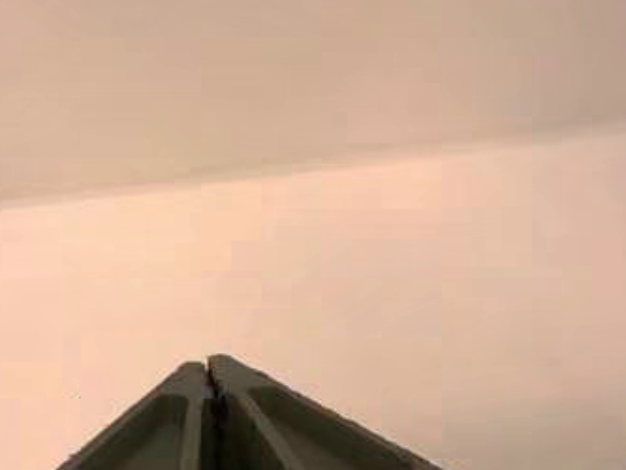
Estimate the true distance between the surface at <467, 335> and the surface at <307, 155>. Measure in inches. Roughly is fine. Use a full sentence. A string stretched from the surface at <467, 335> to the surface at <307, 155> would measure 8 in.
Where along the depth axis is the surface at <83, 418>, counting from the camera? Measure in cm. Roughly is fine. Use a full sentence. The camera is separated from the surface at <83, 418> by 49 cm.
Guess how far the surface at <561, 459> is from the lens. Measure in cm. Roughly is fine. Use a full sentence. The camera is separated from the surface at <561, 459> by 54 cm.
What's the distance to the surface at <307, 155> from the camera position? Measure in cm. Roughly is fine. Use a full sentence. The surface at <307, 155> appears at a camera distance of 68 cm.
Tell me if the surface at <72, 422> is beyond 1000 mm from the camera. no
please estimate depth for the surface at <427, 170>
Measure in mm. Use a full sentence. The depth of the surface at <427, 170> is 727 mm.
